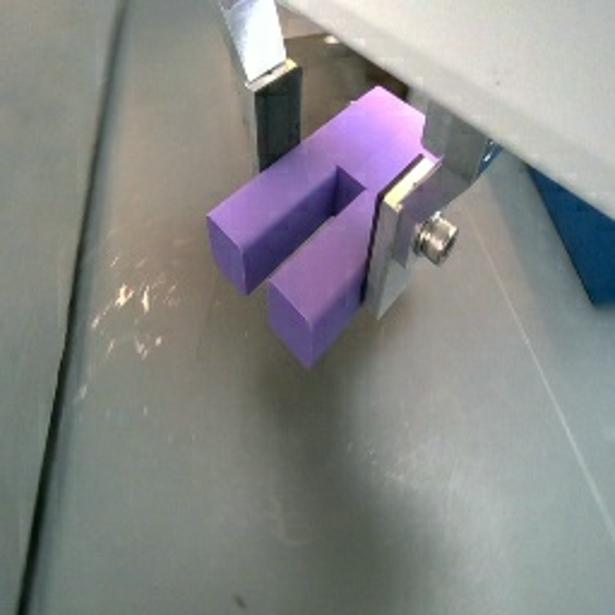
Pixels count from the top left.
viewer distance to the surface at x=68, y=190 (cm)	24
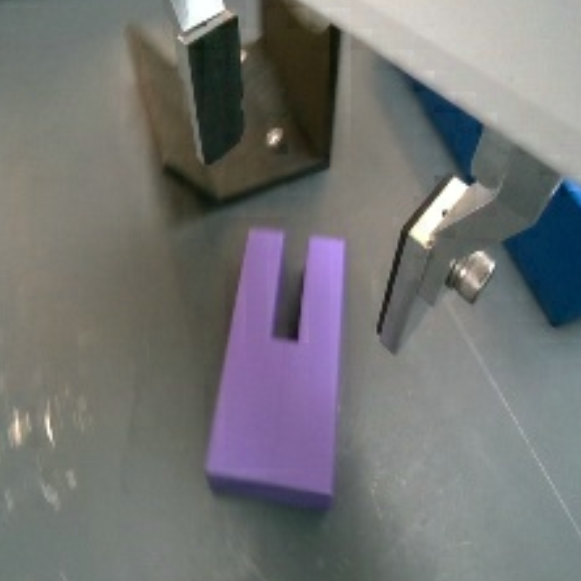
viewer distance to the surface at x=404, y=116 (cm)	30
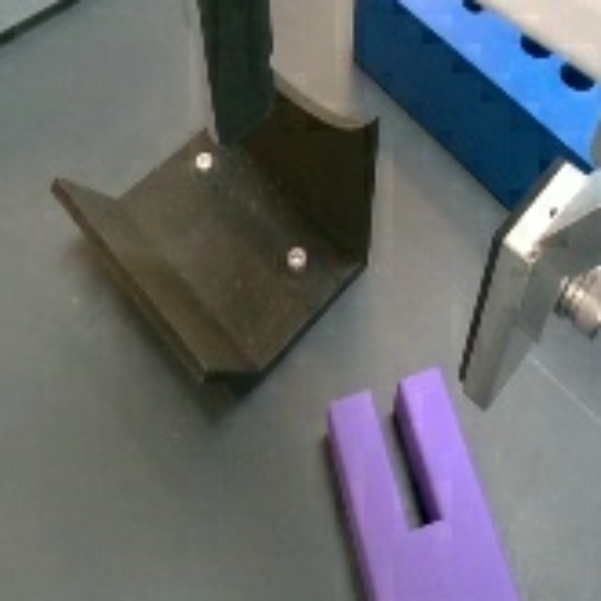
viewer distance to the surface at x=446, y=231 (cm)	31
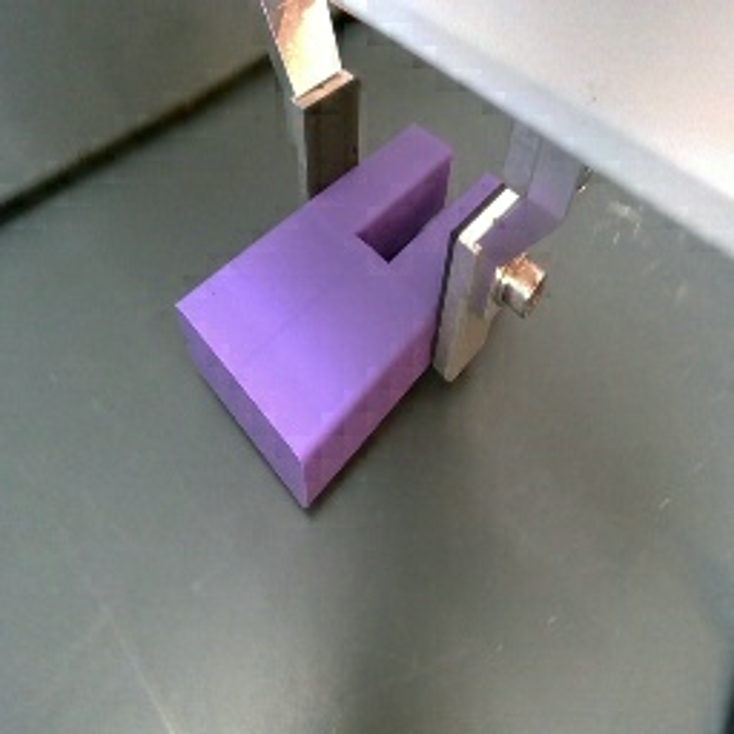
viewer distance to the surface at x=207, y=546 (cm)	12
